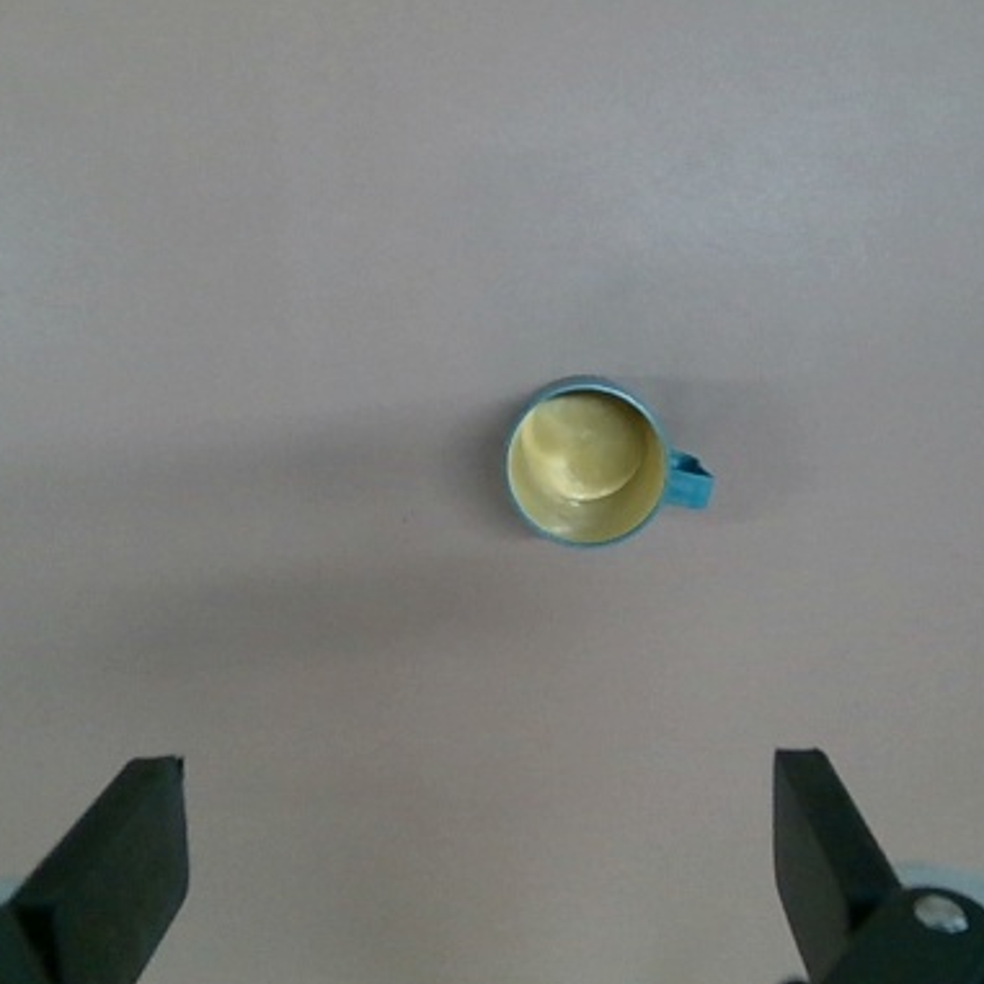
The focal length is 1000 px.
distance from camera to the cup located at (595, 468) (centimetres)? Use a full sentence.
The distance between the lens and the cup located at (595, 468) is 57.8 centimetres.
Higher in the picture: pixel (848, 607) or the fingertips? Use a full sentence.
Pixel (848, 607) is higher in the picture.
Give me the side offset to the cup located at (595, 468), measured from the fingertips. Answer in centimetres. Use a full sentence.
The lateral move that lines the hand up with the cup located at (595, 468) is 4.3 centimetres to the right.
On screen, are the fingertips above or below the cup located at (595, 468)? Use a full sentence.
The fingertips appear below the cup located at (595, 468) in the photo.
